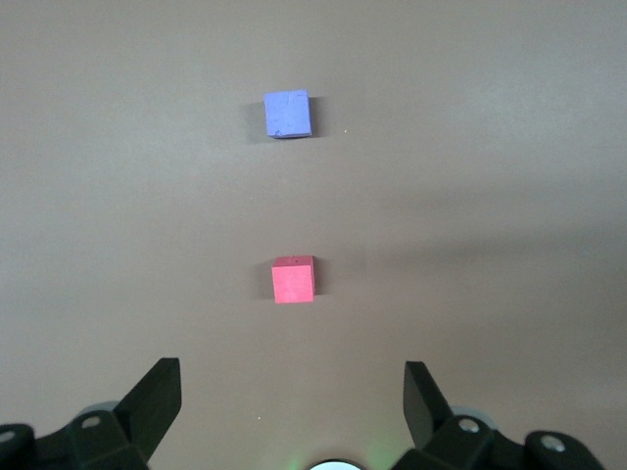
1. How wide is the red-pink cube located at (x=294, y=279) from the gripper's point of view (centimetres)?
About 6.5 centimetres across.
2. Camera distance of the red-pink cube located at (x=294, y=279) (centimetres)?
I'd estimate 58.2 centimetres.
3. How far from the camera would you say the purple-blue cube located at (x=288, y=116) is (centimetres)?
53.6 centimetres, roughly.
